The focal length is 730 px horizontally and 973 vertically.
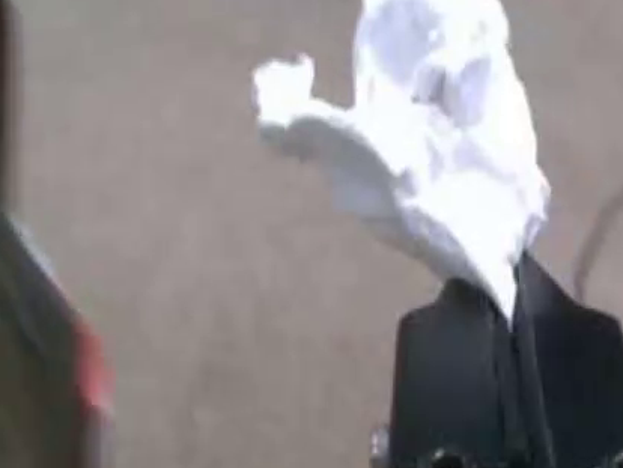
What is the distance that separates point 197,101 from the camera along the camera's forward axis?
1.196 meters

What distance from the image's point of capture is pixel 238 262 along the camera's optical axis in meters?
0.945

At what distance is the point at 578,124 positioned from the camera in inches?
48.97

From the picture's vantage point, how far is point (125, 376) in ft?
2.643

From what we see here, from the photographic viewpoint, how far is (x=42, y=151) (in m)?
1.074

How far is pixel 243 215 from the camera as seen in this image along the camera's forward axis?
1.007m

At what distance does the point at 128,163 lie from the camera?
1068mm

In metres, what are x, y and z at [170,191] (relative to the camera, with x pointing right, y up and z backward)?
(-0.182, 0.042, -1.032)

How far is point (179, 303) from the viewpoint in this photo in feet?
2.911

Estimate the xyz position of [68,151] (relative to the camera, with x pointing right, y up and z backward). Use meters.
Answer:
(-0.326, 0.084, -1.079)

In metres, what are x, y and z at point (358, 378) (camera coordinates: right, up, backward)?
(0.055, -0.120, -0.815)

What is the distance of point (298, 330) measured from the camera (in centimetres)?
86.4
